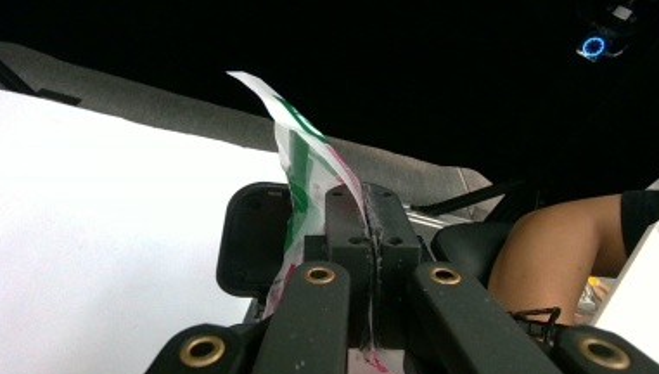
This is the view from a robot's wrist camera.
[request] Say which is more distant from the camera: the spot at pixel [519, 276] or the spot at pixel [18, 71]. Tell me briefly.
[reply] The spot at pixel [18, 71] is farther.
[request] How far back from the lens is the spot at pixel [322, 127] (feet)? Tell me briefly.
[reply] It's 4.9 feet away.
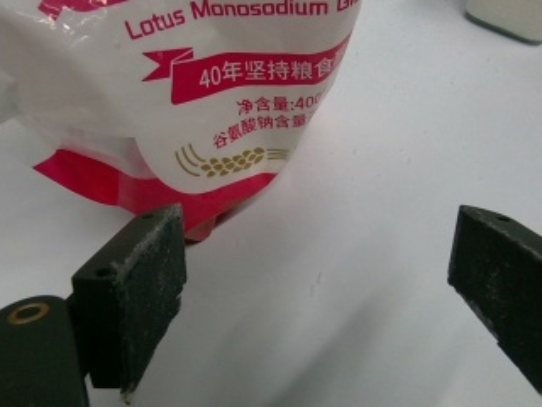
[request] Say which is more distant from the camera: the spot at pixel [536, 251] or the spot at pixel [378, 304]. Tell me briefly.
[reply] The spot at pixel [378, 304] is farther.
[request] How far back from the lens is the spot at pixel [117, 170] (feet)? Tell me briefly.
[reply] It's 0.3 feet away.
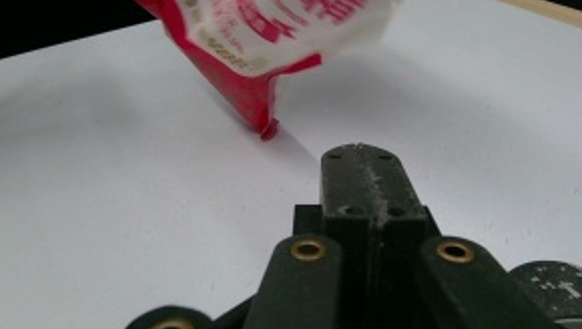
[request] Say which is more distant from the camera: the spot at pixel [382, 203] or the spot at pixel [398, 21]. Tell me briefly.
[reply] The spot at pixel [398, 21] is farther.
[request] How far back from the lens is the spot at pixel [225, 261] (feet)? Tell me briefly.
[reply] It's 0.7 feet away.
